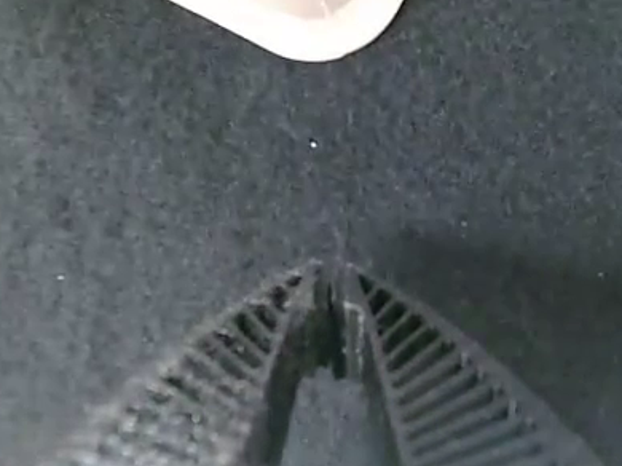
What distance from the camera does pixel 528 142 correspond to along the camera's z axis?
148 millimetres

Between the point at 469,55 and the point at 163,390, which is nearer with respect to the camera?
the point at 163,390

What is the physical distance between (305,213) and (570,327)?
0.194ft

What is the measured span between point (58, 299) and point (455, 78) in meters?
0.09

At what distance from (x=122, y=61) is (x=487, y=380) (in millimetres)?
102

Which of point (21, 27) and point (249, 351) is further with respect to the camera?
point (21, 27)

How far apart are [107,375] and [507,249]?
0.278 ft

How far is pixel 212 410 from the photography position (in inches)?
3.81

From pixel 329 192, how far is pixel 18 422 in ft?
0.25

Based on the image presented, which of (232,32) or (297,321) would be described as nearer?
(297,321)

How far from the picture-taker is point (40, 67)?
0.16 meters

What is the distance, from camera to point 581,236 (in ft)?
0.48

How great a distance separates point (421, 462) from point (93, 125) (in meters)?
0.10

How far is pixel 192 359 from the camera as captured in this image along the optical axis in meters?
0.11

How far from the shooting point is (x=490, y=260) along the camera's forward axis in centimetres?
14.5

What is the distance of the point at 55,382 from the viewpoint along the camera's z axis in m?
0.15

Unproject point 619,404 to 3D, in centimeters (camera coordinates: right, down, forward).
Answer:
(6.2, 3.4, 14.1)

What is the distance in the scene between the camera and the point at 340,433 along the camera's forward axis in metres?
0.14

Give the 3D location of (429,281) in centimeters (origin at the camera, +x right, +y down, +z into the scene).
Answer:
(2.3, 1.0, 14.2)

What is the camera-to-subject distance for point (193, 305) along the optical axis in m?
0.15

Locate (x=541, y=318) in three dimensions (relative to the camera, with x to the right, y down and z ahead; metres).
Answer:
(0.047, 0.018, 0.144)
